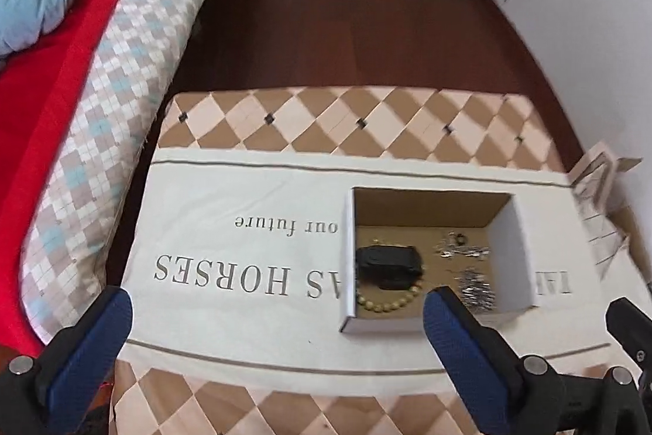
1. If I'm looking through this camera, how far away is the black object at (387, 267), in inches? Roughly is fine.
12 in.
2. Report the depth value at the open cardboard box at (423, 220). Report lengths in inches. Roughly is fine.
14 in.
